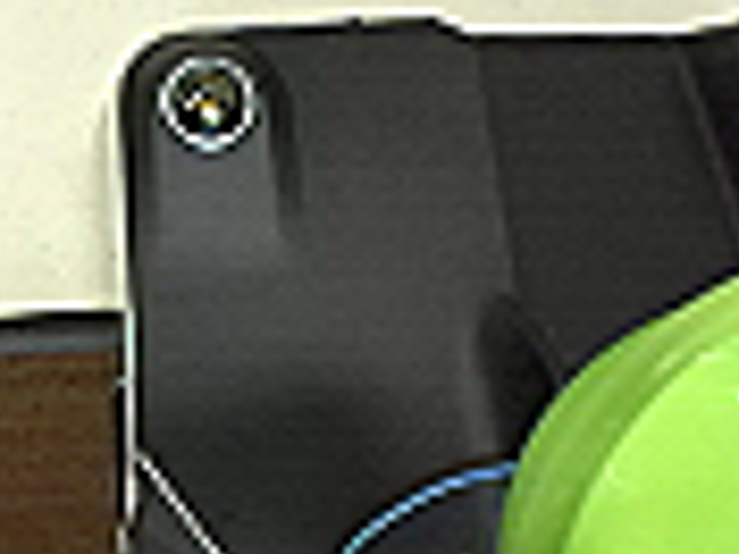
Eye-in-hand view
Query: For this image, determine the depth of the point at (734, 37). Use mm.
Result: 542 mm.
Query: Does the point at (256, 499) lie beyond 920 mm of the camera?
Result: No.
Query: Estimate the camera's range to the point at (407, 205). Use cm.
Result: 46.5 cm.
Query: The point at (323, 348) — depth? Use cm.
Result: 43.5 cm.
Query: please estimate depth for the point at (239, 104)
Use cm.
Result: 44.9 cm.
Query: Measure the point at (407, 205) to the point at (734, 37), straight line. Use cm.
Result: 27.8 cm.
